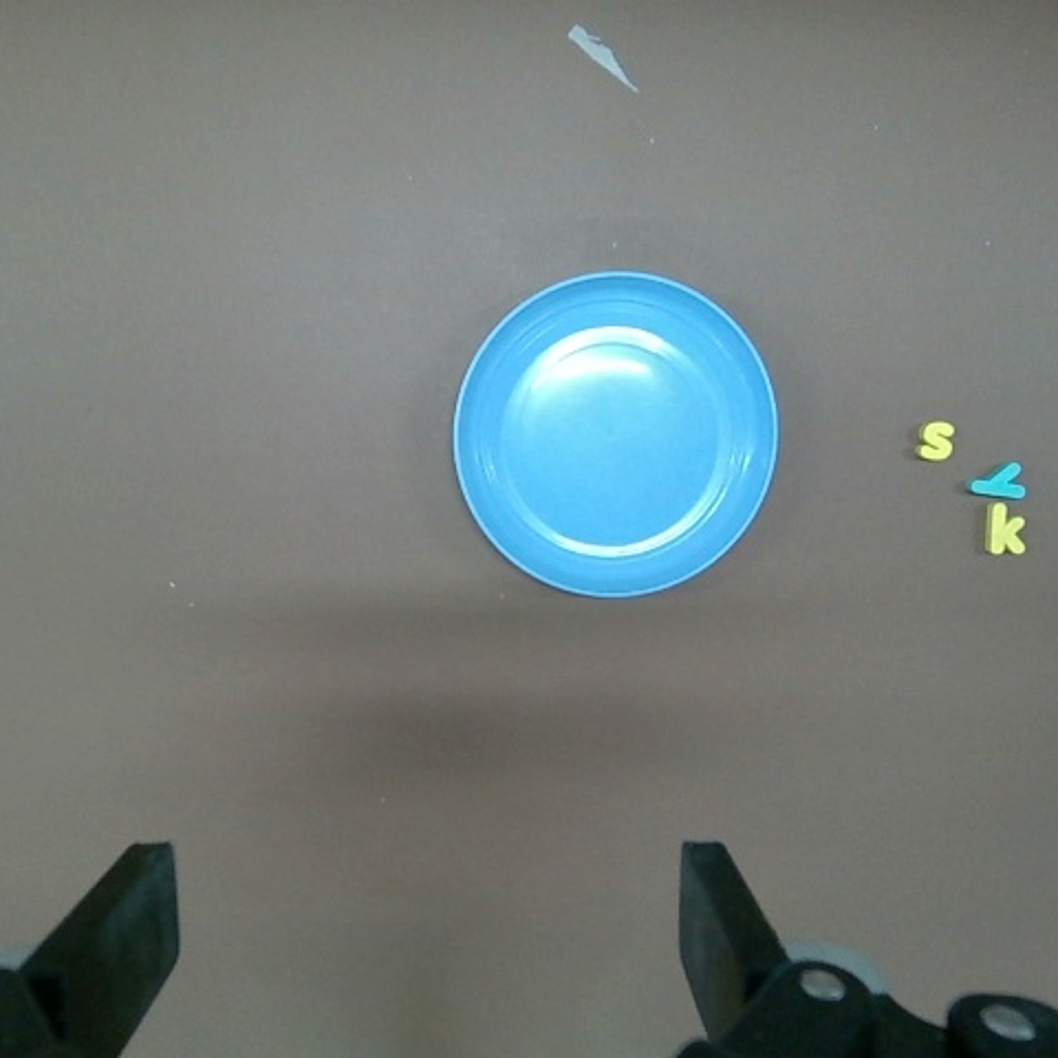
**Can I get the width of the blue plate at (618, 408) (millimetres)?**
196

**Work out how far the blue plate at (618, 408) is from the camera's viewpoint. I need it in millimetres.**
533

